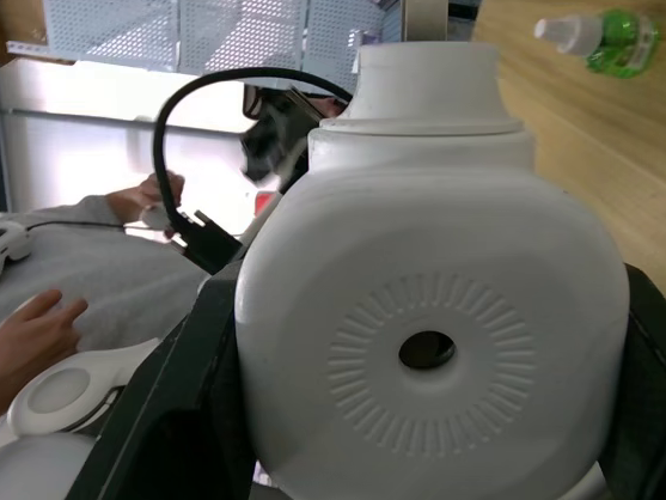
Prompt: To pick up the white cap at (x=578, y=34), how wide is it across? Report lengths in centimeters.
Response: 2.4

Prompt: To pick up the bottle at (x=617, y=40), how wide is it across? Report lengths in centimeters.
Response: 3.7

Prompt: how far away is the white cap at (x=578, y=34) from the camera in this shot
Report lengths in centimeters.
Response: 32.2

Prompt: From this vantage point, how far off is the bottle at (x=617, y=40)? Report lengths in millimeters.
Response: 326

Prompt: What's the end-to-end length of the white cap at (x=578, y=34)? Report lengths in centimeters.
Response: 4.7

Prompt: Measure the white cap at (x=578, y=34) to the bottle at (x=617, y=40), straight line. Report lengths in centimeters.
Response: 3.0

